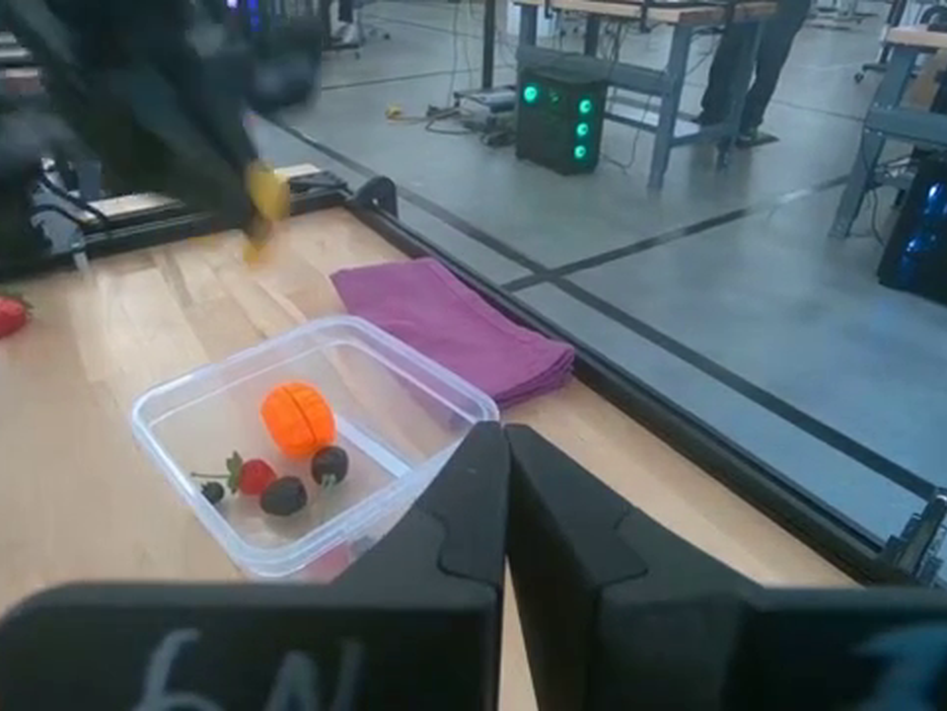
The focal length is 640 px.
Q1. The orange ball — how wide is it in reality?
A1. roughly 4.0 cm

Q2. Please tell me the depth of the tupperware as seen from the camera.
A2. roughly 41.7 cm

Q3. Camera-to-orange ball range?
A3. roughly 41.0 cm

